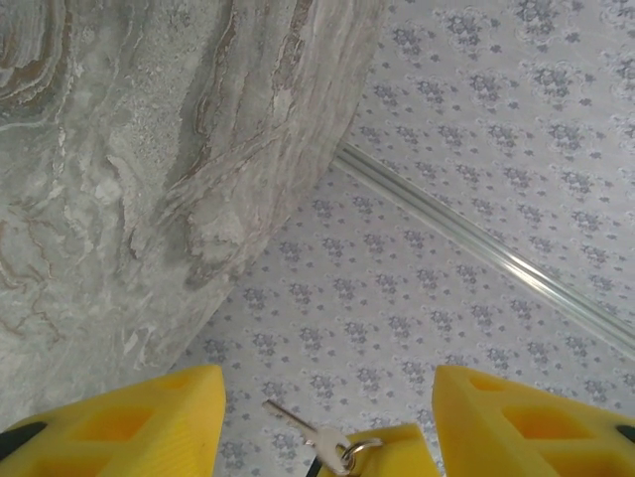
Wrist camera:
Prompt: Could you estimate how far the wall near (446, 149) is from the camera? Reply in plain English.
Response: In this image, the depth of the wall near (446, 149) is roughly 68.7 cm.

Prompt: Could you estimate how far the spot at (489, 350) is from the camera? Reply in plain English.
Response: In this image, the depth of the spot at (489, 350) is roughly 76.3 cm.

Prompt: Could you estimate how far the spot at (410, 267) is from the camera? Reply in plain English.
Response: In this image, the depth of the spot at (410, 267) is roughly 80.1 cm.

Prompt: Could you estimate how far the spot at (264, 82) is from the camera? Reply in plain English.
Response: In this image, the depth of the spot at (264, 82) is roughly 32.8 cm.

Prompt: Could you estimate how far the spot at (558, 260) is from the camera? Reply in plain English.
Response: In this image, the depth of the spot at (558, 260) is roughly 74.8 cm.

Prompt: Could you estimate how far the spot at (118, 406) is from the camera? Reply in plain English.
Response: In this image, the depth of the spot at (118, 406) is roughly 7.1 cm.

